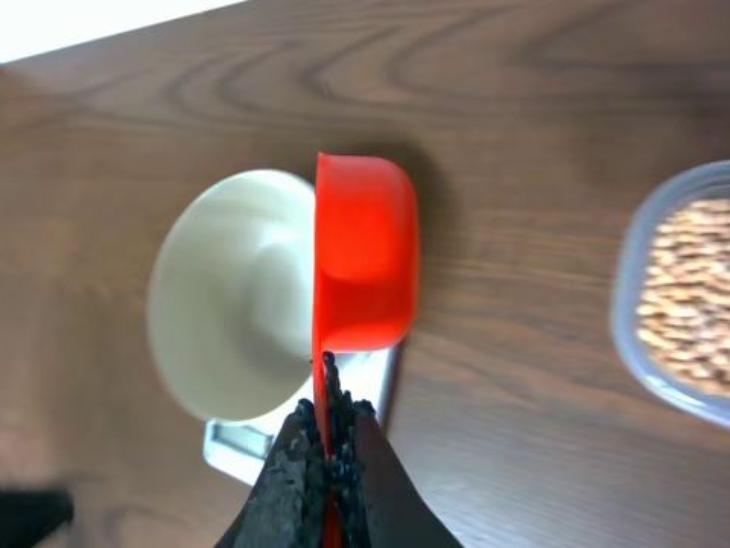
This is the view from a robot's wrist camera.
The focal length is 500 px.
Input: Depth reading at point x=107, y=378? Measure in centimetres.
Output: Approx. 50.9 centimetres
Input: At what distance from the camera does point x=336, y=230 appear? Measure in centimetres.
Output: Approx. 10.0 centimetres
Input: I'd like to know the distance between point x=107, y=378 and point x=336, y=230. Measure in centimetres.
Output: Approx. 50.7 centimetres
